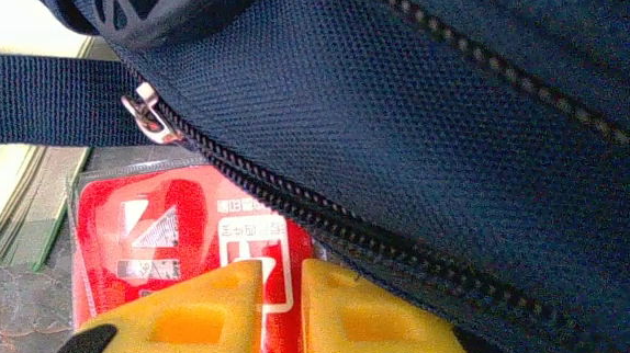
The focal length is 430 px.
Q1. For the red packet seen at x=150, y=230 to reach the dark backpack strap seen at x=43, y=100, which vertical direction in the image does it need to move?
A1. Up

Q2. Is the red packet seen at x=150, y=230 positioned on the right or on the left of the dark backpack strap seen at x=43, y=100, as seen in the image?
A2. Right

